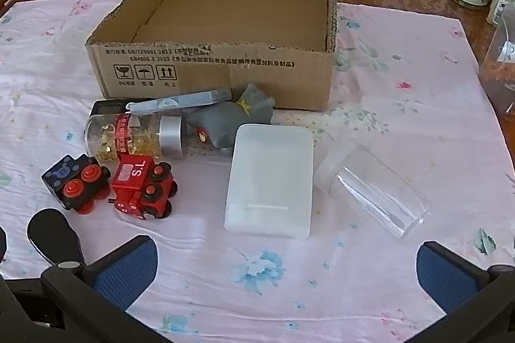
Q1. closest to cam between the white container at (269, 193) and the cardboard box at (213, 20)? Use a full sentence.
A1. In the depth comparison of the white container at (269, 193) and the cardboard box at (213, 20), the closer one is the white container.

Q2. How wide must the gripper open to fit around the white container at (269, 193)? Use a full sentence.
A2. Side to side, the width of the white container at (269, 193) is about 2.5 in.

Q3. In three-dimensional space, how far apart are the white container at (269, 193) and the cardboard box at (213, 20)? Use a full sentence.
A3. The real-world distance between the white container at (269, 193) and the cardboard box at (213, 20) is approximately 11.9 in.

